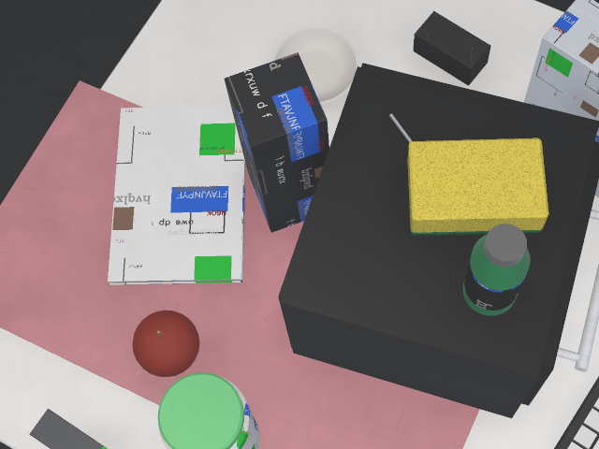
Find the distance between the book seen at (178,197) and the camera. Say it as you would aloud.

one thousand seventy-five millimetres

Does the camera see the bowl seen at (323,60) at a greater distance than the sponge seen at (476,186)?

yep

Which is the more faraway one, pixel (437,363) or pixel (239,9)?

pixel (239,9)

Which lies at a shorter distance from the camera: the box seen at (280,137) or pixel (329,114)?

the box seen at (280,137)

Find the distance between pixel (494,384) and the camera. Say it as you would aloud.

eight hundred eighty-eight millimetres

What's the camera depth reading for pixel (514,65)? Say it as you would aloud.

one thousand one hundred twenty-six millimetres

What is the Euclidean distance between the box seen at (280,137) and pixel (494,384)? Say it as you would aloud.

two hundred eighty-four millimetres

